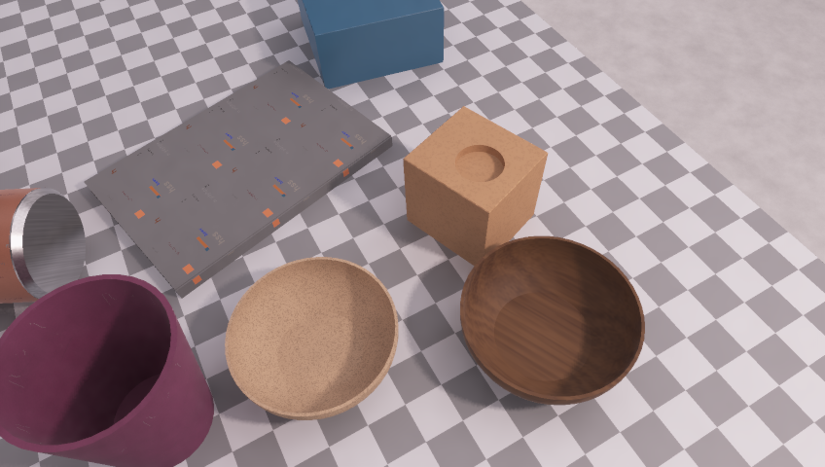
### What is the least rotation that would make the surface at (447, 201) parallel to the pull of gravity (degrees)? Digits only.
0

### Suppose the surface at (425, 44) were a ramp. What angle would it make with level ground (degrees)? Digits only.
90

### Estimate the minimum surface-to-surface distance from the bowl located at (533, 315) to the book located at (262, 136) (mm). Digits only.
139

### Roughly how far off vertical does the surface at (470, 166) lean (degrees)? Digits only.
90

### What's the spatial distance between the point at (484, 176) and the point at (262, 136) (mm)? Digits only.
196

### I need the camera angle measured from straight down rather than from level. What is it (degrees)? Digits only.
35

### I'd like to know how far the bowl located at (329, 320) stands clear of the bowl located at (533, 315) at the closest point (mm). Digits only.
37

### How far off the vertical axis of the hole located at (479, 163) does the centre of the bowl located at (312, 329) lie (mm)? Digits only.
143

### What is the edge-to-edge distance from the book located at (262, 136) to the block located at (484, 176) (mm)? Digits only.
58

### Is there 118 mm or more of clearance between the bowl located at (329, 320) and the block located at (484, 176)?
nope

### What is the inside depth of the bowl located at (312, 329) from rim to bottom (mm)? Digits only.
31

